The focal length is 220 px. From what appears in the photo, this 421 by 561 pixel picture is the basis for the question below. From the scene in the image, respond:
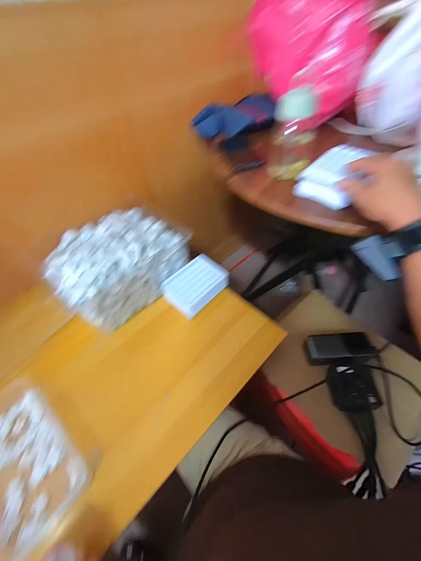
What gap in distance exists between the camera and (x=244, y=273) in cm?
128.1

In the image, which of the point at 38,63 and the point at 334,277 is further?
the point at 334,277

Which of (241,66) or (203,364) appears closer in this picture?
(203,364)

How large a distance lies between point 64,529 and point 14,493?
0.352ft

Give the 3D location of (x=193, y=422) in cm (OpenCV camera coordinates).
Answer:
(-3.1, 25.8, 40.8)

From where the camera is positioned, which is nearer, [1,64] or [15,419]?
[15,419]

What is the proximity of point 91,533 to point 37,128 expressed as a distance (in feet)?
2.726

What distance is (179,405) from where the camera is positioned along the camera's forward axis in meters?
0.430

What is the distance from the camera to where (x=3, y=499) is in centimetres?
34.9

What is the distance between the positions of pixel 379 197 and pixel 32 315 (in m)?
0.763

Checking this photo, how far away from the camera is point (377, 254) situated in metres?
0.320

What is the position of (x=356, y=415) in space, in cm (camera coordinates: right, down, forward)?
(28.2, 26.0, 43.1)

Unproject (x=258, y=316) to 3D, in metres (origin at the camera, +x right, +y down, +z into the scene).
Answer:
(0.114, 0.084, 0.529)

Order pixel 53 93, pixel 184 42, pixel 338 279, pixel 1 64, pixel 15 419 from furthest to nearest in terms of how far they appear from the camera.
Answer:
pixel 338 279 > pixel 184 42 > pixel 53 93 > pixel 1 64 > pixel 15 419

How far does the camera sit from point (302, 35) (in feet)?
1.646

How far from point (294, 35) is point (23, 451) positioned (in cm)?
100.1

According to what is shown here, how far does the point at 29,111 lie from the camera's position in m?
0.550

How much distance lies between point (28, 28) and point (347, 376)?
39.81 inches

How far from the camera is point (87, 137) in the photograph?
638 mm

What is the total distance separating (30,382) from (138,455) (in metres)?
0.260

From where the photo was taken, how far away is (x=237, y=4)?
0.605m

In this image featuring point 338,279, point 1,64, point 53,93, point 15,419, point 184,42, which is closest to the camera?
point 15,419

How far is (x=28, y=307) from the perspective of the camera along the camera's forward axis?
582 mm
